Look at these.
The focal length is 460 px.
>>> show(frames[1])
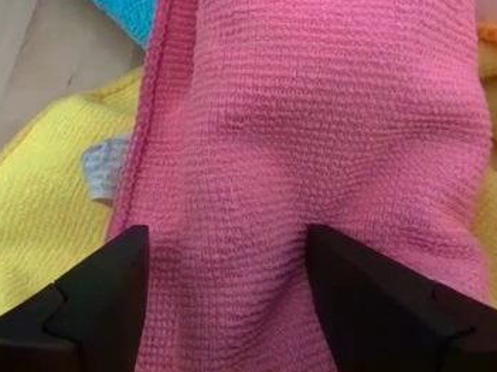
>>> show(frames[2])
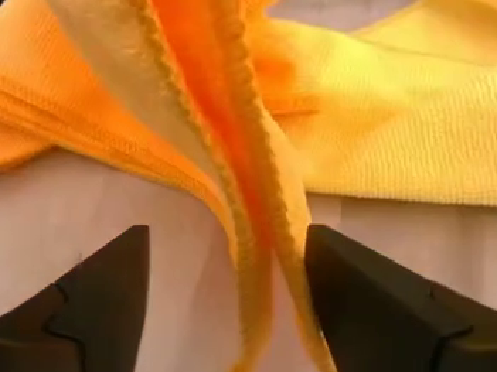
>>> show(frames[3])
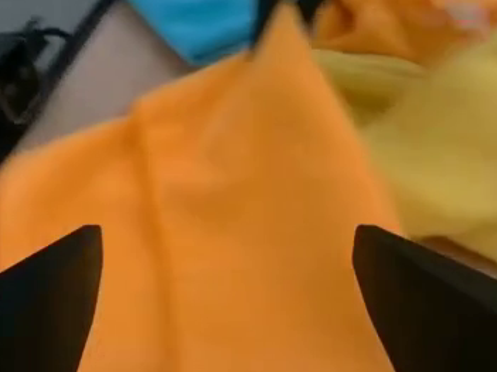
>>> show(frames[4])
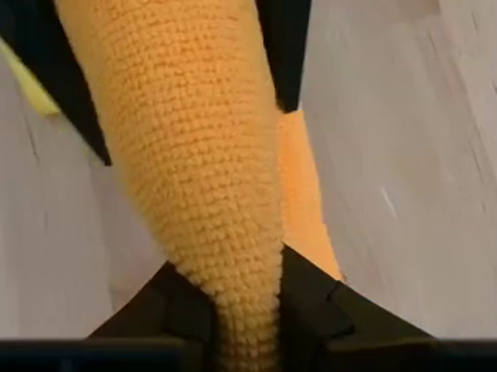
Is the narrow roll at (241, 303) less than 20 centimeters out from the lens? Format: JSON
{"estimate": true}
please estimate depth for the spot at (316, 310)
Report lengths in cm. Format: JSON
{"estimate_cm": 7}
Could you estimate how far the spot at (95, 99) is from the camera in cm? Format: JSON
{"estimate_cm": 9}
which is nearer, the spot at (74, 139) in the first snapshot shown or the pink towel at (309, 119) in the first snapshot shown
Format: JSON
{"estimate": "pink towel at (309, 119) in the first snapshot shown"}
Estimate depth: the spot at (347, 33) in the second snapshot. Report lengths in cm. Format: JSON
{"estimate_cm": 24}
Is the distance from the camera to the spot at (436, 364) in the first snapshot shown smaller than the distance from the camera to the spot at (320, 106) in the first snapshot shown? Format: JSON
{"estimate": true}
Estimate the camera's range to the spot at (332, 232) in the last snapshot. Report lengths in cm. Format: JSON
{"estimate_cm": 22}
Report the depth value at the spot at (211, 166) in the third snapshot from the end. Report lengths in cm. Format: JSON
{"estimate_cm": 11}
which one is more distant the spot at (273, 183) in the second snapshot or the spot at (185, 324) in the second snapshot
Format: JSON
{"estimate": "spot at (185, 324) in the second snapshot"}
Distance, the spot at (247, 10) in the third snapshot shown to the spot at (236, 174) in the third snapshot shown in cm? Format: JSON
{"estimate_cm": 16}
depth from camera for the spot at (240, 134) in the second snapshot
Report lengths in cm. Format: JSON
{"estimate_cm": 11}
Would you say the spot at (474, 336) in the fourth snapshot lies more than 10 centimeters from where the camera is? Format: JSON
{"estimate": true}
